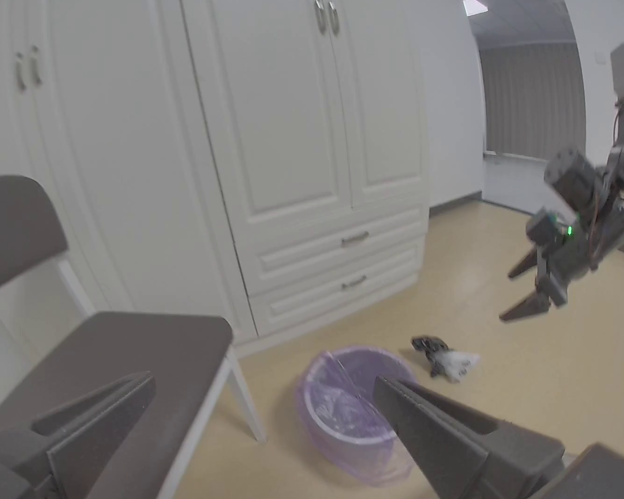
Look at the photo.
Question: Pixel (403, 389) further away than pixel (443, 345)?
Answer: No

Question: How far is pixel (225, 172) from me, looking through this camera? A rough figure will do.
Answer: 57 cm

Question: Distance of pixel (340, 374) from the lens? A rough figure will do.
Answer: 53 cm

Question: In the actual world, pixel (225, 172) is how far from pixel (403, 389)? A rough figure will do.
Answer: 61 cm

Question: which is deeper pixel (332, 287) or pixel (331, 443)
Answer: Pixel (332, 287)

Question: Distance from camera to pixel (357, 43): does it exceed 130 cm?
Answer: No

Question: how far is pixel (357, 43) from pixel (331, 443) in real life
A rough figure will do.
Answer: 102 cm

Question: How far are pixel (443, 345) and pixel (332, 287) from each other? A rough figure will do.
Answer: 42 cm

